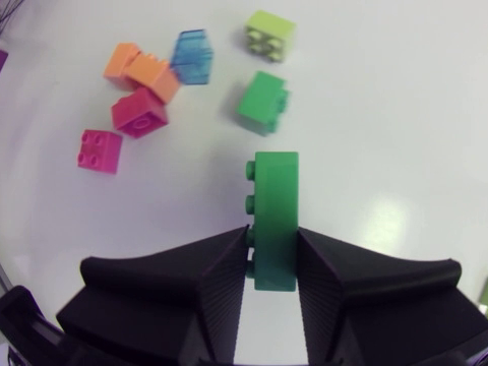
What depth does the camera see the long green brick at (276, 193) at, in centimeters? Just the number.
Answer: 10.2
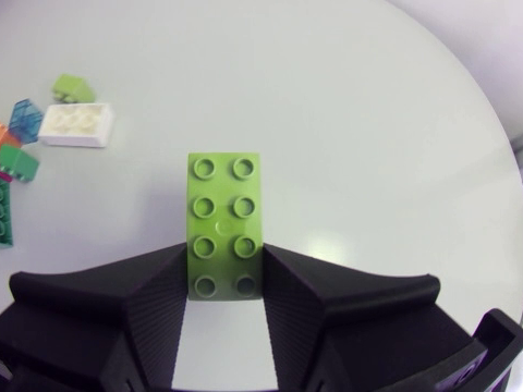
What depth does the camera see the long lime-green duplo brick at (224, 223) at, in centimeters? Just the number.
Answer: 10.0
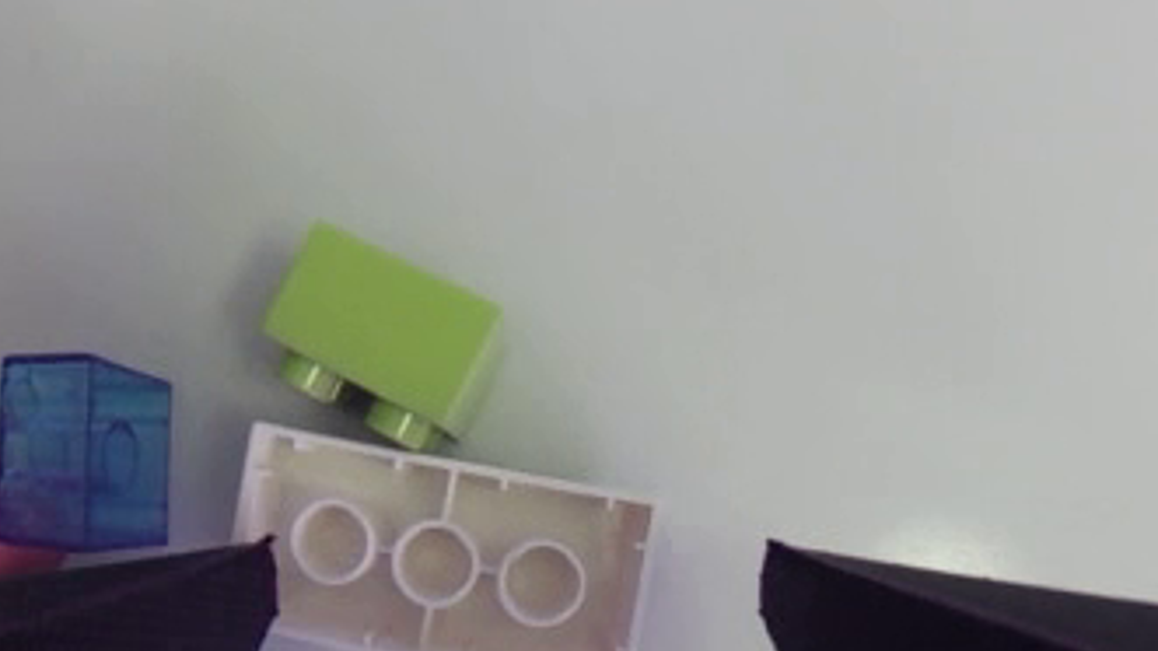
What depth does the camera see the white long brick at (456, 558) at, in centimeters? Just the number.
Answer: 11.7
